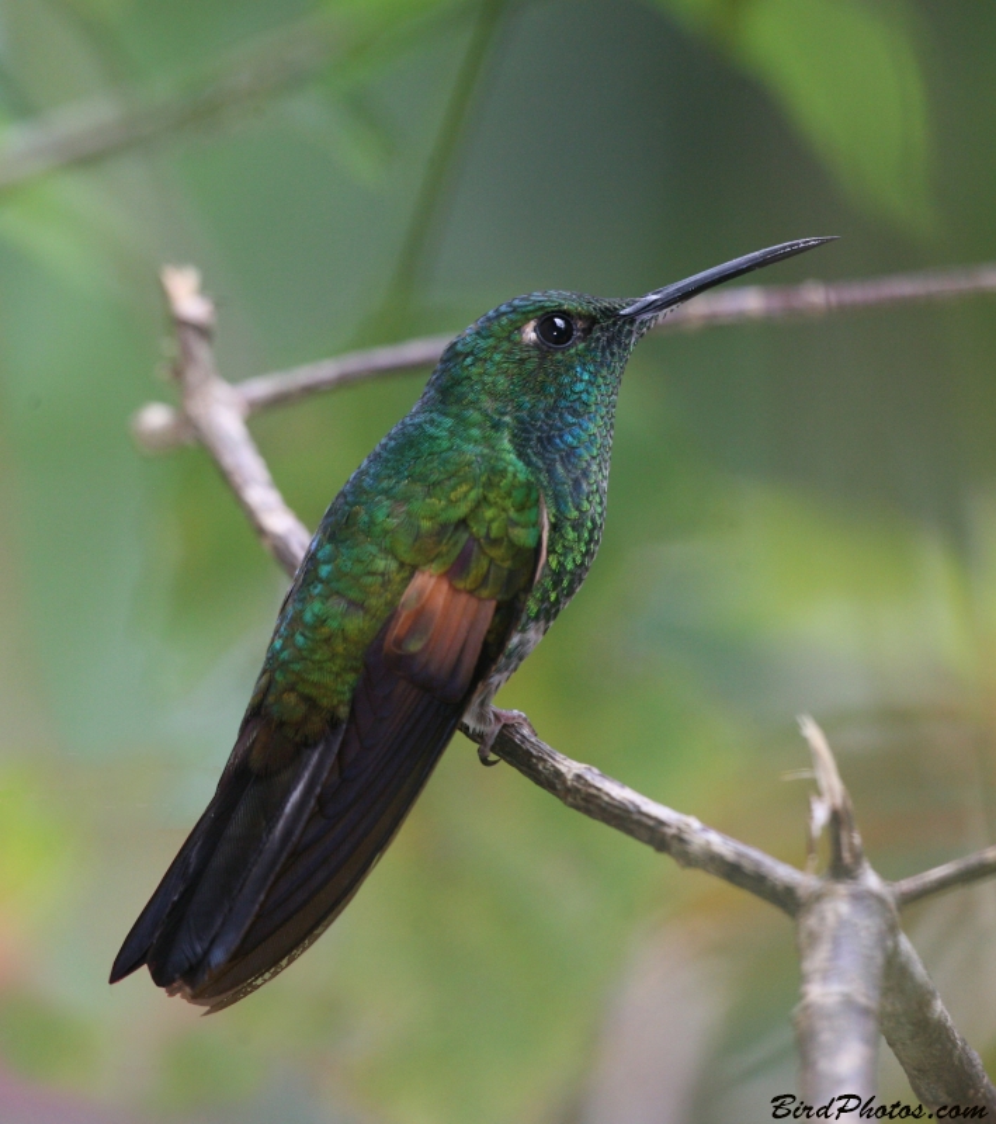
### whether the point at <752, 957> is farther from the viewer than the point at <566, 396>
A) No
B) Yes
B) Yes

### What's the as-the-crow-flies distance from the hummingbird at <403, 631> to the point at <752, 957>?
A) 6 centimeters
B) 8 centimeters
B) 8 centimeters

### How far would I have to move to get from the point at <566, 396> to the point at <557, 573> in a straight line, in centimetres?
2 centimeters

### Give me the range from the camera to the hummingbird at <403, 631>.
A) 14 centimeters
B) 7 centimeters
A) 14 centimeters

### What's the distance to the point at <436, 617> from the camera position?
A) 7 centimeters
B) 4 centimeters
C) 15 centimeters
C) 15 centimeters

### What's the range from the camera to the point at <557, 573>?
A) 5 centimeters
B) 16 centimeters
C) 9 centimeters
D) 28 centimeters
B) 16 centimeters

